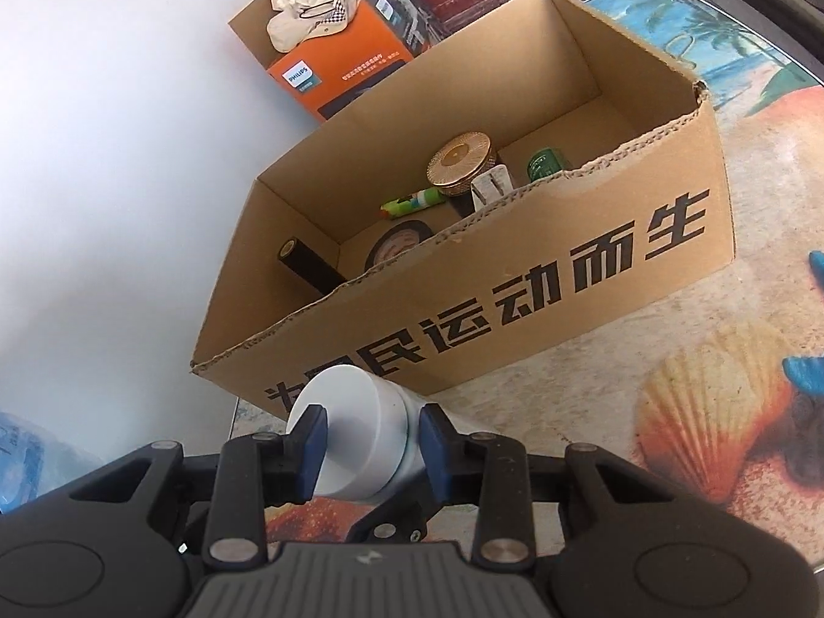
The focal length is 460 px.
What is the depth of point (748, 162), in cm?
20.6
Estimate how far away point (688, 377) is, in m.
0.18
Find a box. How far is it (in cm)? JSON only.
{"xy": [484, 275], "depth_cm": 20.1}
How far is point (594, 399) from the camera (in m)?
0.22
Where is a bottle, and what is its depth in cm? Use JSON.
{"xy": [357, 436], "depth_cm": 14.4}
